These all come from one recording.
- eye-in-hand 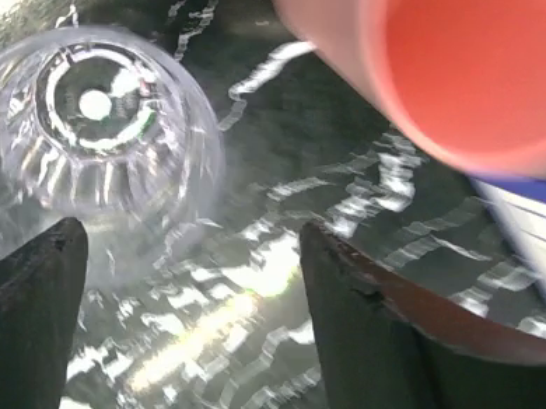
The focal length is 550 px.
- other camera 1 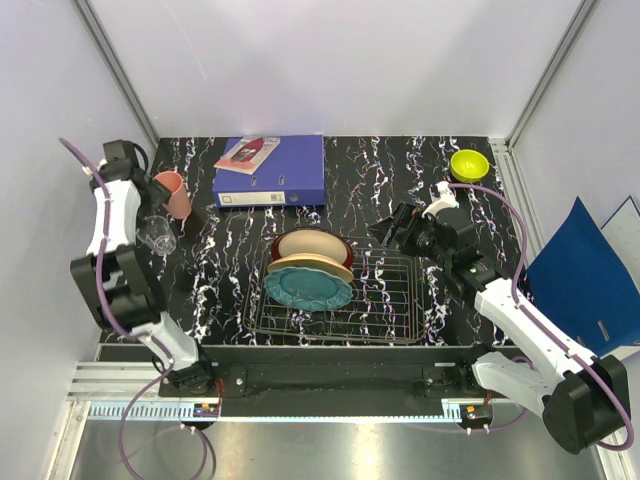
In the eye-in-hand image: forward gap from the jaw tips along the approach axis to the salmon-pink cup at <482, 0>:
0.078 m
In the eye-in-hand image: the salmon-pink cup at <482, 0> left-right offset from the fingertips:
right by 0.096 m
